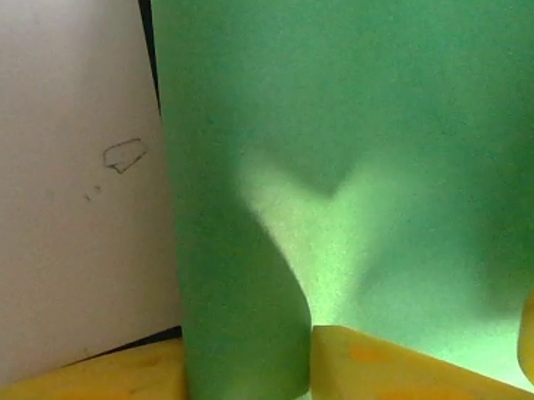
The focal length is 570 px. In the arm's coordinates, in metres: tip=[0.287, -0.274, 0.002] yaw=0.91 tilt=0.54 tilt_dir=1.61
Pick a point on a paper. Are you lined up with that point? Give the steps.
Paper: pixel (359, 13)
Going straight down, the gripper lands at: (250, 351)
Offset right in the picture ~ 0.018 m
Offset up in the picture ~ 0.056 m
Picture right, in the arm's axes = (cos(yaw), sin(yaw)) = (cos(0.91), sin(0.91)) = (0.614, 0.790)
Picture up, in the arm's axes = (-sin(yaw), cos(yaw)) = (-0.790, 0.614)
Move = offset right * picture right + offset up * picture up = 0.018 * (0.614, 0.790) + 0.056 * (-0.790, 0.614) = (-0.033, 0.049) m
New position = tip + move = (0.287, -0.274) + (-0.033, 0.049) = (0.254, -0.225) m
Distance to move = sqrt((-0.033)**2 + 0.049**2) = 0.059 m
Lined up (within 0.02 m)? 0.059 >= 0.02, so no
